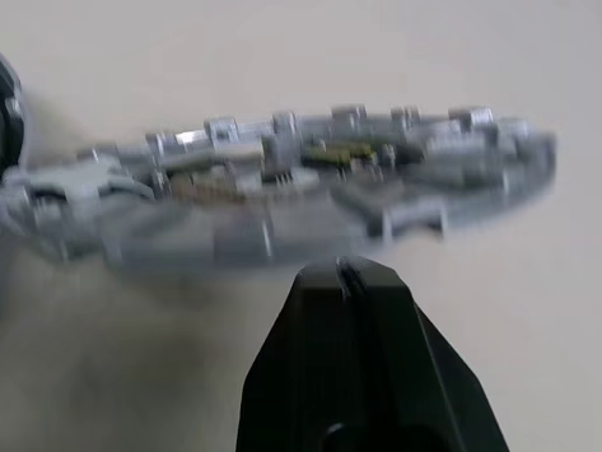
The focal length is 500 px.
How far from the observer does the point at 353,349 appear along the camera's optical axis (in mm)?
68

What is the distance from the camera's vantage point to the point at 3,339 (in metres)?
0.103

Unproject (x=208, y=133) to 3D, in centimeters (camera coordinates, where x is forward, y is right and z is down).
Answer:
(14.8, -2.8, -2.8)

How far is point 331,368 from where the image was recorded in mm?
65

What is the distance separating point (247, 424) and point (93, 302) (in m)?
0.070

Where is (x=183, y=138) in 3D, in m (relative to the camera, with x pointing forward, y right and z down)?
(0.142, -0.033, -0.025)

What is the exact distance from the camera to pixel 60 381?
10.4 cm

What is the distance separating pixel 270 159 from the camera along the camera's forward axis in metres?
0.138

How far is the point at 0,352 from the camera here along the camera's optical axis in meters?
0.102

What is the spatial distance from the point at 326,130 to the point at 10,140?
0.270ft

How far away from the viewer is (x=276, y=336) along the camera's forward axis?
0.247 feet

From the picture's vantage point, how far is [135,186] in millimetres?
112

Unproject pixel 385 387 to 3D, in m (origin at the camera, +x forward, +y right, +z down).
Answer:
(0.063, 0.010, 0.020)

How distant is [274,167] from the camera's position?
13.4 cm

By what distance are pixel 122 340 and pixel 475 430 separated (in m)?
0.080

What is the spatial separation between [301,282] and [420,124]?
85 mm
